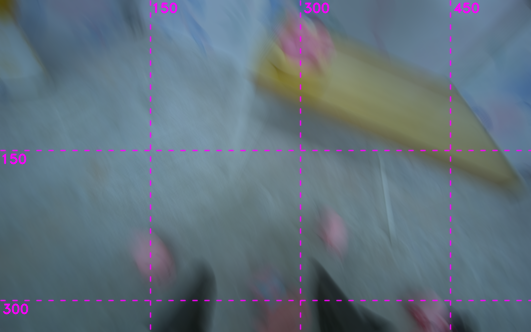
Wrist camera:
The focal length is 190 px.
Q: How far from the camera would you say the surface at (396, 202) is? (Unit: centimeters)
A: Approx. 35.4 cm.
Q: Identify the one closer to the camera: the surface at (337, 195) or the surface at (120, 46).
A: The surface at (337, 195).
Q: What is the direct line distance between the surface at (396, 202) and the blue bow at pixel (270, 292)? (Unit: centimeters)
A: Approx. 30.0 cm.
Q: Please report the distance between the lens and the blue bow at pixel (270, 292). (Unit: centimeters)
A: Approx. 19.6 cm.
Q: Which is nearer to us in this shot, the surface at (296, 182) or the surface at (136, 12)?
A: The surface at (296, 182).
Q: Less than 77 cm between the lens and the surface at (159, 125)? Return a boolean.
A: True
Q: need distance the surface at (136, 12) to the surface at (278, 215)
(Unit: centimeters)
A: Approx. 61.0 cm.
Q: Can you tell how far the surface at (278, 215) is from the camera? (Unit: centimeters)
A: Approx. 27.9 cm.
